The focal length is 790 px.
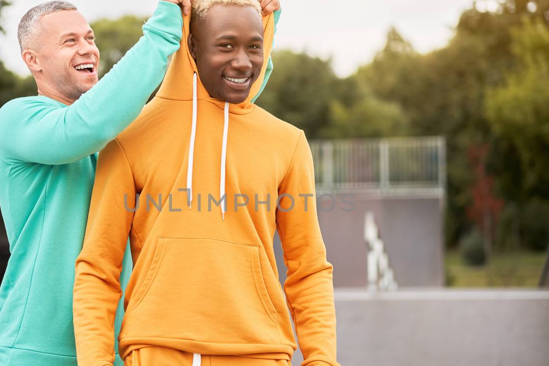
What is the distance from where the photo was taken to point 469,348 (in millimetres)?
6569

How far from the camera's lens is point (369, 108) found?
39.8 meters

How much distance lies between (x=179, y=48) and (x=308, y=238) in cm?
59

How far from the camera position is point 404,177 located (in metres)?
19.4

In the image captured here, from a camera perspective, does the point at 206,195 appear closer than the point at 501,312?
Yes

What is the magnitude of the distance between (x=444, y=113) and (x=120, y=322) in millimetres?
41495

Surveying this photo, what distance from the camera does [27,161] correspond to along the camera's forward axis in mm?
2154

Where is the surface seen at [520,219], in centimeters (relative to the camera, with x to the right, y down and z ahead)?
(1134, 169, 3713)

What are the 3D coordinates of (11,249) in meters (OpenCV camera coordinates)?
(-0.75, 0.19, 2.23)

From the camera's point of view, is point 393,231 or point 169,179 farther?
point 393,231

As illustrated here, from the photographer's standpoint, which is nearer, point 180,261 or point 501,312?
point 180,261

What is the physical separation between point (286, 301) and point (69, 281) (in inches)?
23.2

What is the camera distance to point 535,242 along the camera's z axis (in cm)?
3705

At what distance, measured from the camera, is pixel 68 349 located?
212cm

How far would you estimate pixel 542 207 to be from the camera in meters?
36.6

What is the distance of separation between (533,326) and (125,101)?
5657mm

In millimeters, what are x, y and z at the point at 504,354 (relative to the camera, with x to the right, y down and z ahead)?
(1848, 1378, 6431)

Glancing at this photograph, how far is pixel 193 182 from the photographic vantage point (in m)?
1.93

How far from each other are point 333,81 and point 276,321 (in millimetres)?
41061

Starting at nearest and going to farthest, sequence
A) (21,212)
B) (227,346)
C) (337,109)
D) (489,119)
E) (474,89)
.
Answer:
(227,346) → (21,212) → (489,119) → (474,89) → (337,109)

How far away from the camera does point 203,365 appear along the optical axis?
1848 millimetres

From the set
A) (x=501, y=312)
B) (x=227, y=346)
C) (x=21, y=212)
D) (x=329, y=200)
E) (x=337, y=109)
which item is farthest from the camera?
(x=337, y=109)

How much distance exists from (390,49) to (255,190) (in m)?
63.5
